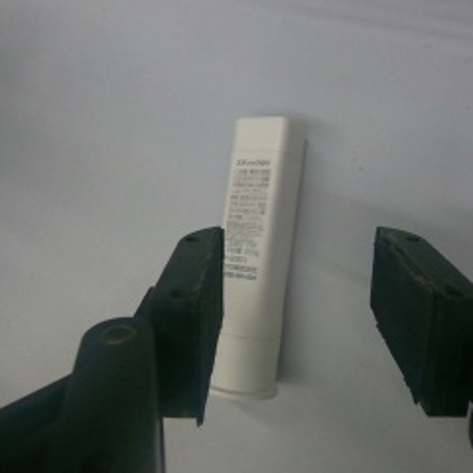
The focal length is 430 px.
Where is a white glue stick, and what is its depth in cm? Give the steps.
Position in the image: (269, 144)
Endpoints: (238, 399), (272, 117)
Span in the image = √((272 - 238)² + (399 - 117)²) = 284 px
Real span ≈ 9.6 cm
Distance from the camera = focal length · real span / span in the image = 430 · 9.6 / 284 = 14.5 cm
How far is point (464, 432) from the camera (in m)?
0.123
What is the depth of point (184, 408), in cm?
7.4
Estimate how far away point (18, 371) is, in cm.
20.9
